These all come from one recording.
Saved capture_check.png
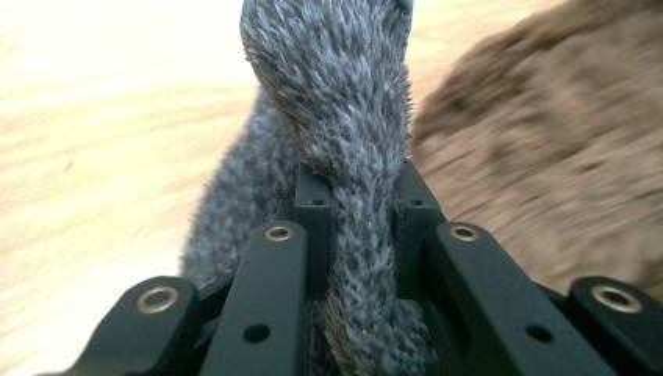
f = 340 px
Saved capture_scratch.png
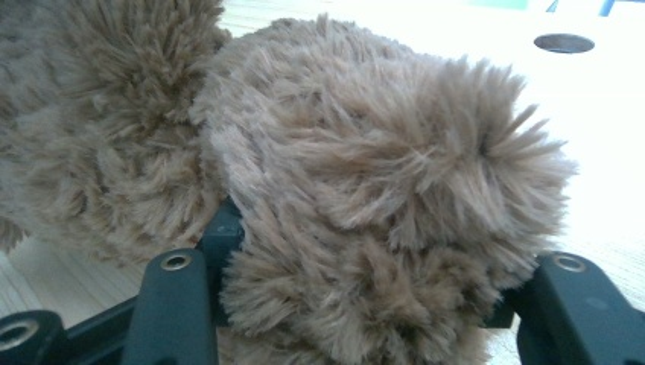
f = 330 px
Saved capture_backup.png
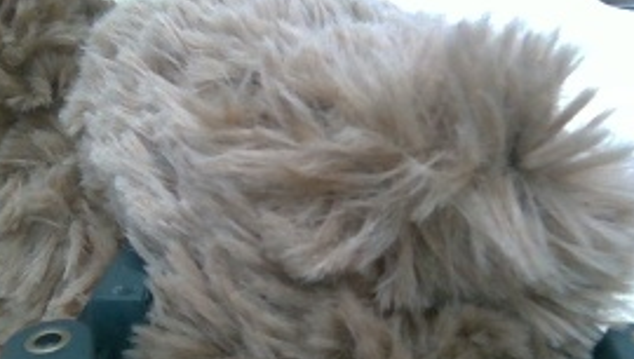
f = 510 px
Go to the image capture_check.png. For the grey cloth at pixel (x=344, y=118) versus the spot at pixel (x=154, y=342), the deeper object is the grey cloth at pixel (x=344, y=118).
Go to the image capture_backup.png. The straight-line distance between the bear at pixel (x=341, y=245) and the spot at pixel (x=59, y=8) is 89 mm.
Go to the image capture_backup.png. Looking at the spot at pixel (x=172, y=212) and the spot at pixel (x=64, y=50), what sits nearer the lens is the spot at pixel (x=172, y=212).
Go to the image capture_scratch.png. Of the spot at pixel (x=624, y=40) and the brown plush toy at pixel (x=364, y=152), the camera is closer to the brown plush toy at pixel (x=364, y=152).
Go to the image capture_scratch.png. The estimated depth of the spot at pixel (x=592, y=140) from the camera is 220 mm.
